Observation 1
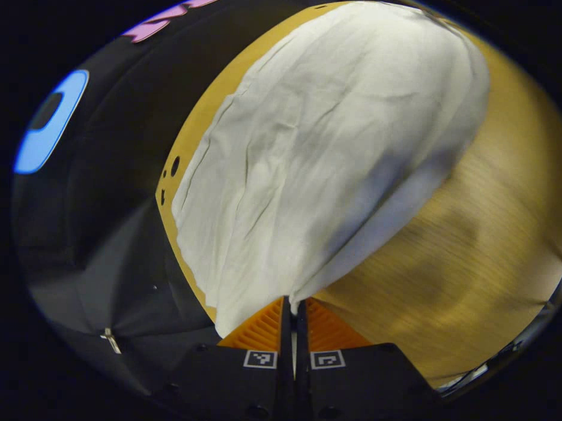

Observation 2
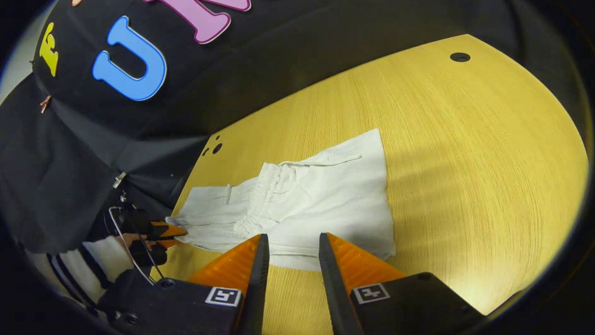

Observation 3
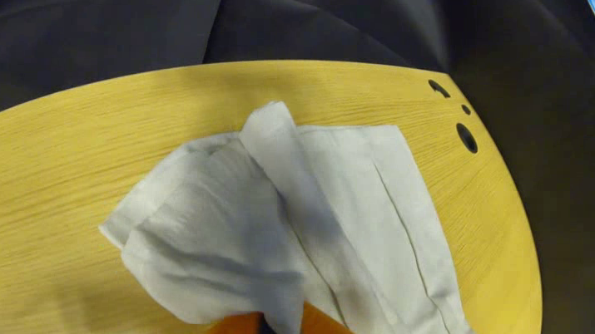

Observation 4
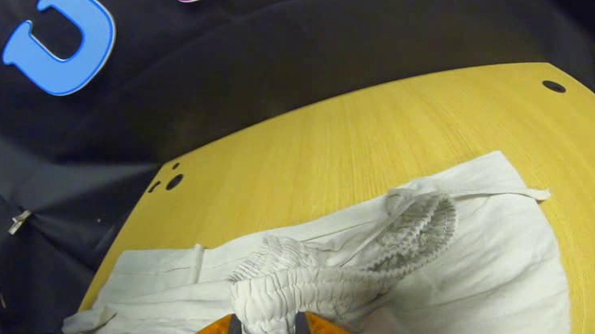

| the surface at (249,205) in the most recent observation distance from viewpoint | 39.8 cm |
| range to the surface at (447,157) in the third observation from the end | 26.0 cm |
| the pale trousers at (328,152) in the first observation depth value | 13.8 cm |
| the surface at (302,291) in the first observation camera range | 12.7 cm |
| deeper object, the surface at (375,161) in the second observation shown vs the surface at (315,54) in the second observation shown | The surface at (315,54) in the second observation shown |
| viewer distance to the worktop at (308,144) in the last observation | 47.0 cm |
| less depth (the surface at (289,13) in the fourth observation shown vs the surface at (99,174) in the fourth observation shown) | The surface at (289,13) in the fourth observation shown |
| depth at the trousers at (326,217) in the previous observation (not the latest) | 16.3 cm |
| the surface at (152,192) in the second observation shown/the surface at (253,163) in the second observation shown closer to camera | The surface at (253,163) in the second observation shown |
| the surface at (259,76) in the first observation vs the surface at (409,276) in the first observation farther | The surface at (259,76) in the first observation |
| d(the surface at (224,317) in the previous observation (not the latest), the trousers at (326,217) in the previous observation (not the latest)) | 9.0 cm |
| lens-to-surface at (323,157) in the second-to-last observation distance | 20.4 cm |
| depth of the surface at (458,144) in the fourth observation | 31.0 cm |
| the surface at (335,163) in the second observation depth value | 35.8 cm |
